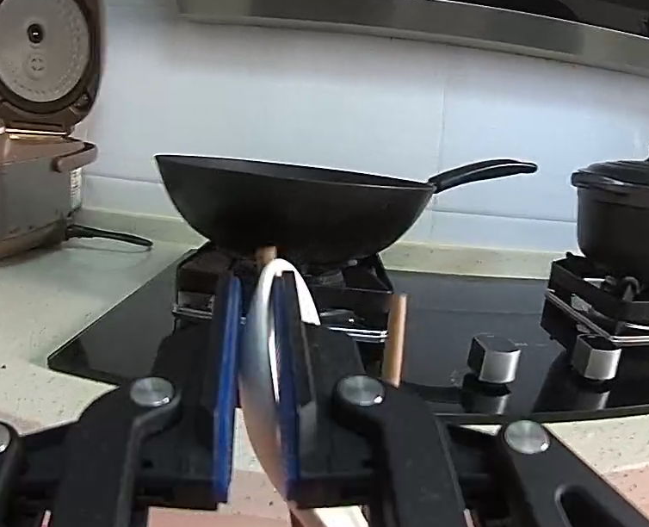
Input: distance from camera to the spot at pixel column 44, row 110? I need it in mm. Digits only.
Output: 755
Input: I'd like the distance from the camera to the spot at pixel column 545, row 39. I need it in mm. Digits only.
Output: 729
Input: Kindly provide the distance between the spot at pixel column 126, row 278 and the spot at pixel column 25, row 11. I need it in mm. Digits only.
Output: 479
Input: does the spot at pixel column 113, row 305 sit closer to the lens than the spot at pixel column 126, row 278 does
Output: yes
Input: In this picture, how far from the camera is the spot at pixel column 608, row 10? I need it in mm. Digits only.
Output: 681
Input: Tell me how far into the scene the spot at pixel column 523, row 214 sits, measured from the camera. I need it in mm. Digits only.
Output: 882
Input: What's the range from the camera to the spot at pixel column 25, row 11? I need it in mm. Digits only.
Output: 683
